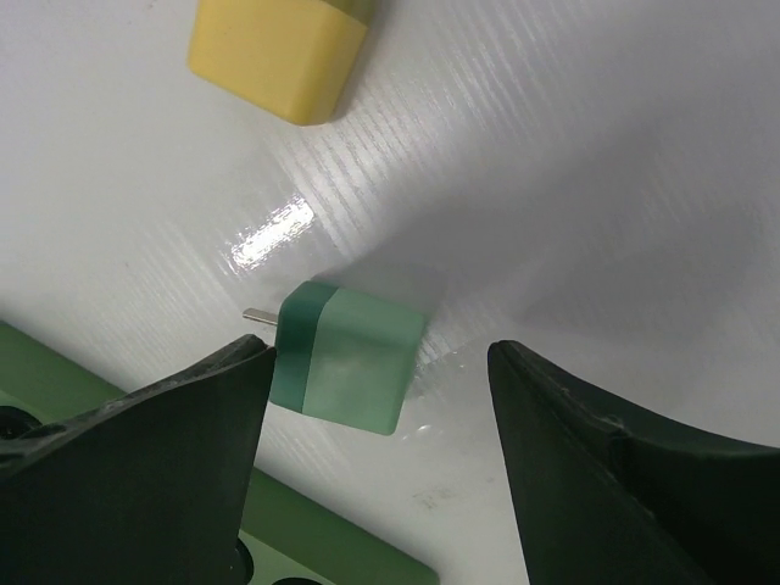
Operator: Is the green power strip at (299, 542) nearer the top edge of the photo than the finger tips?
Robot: no
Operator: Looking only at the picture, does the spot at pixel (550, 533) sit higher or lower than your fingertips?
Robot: lower
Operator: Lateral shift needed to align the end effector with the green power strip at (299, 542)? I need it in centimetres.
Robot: 3 centimetres to the left
